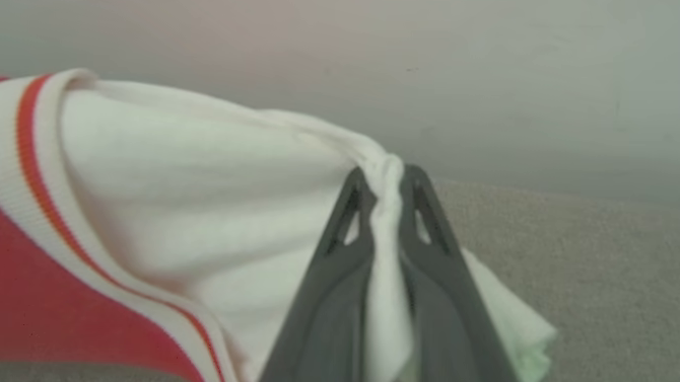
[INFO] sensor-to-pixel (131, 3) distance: 403 mm
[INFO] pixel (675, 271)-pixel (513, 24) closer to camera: Pixel (675, 271)
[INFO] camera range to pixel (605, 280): 226 mm
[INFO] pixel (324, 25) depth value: 385 mm
